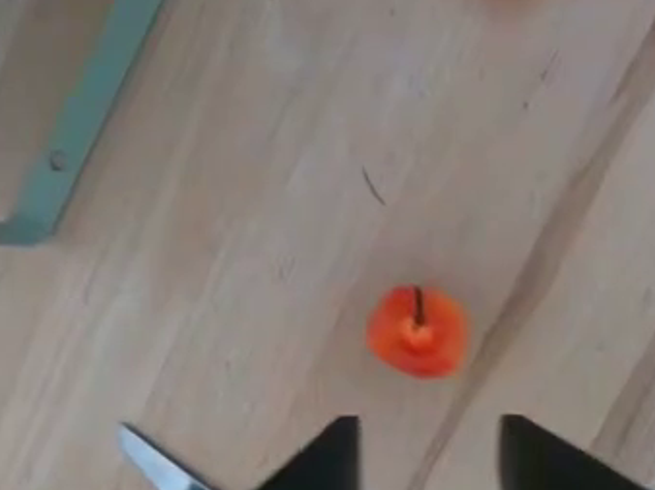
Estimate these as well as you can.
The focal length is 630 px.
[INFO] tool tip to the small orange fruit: 7.8 cm
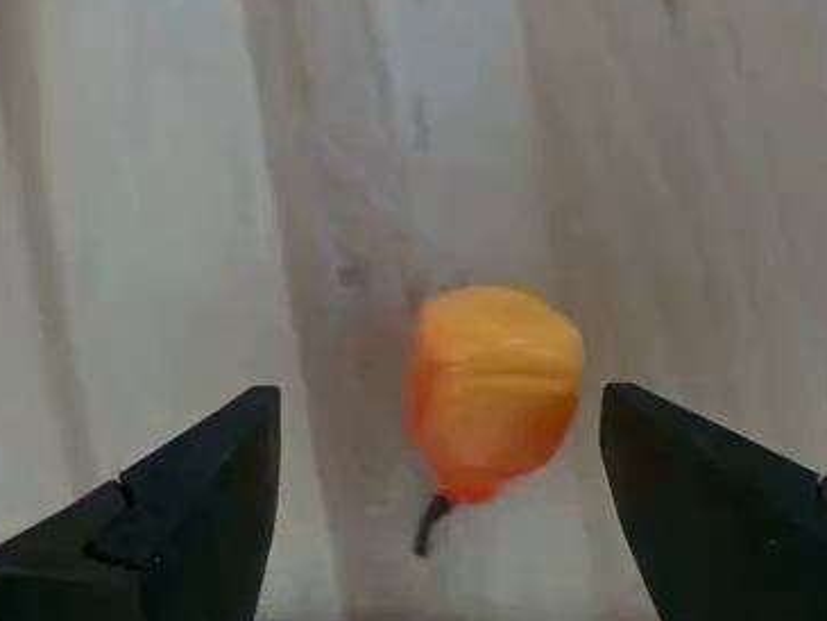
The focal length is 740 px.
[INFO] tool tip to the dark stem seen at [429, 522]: 3.7 cm
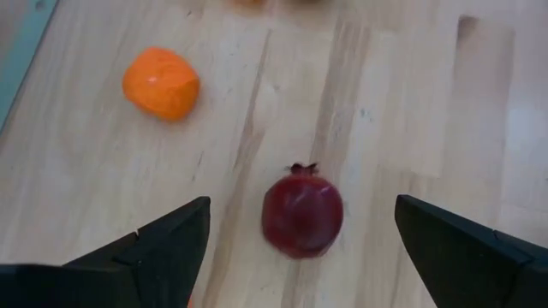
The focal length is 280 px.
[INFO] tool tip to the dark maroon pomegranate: 3.1 cm
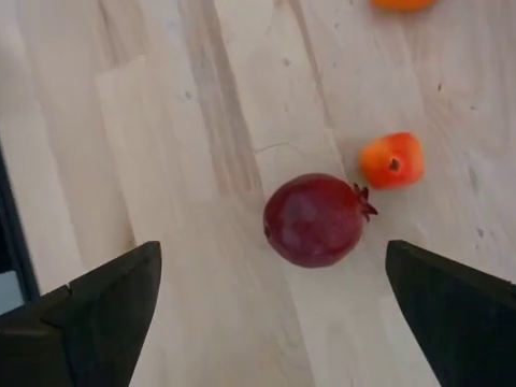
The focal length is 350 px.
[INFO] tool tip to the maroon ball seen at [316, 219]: 5.6 cm
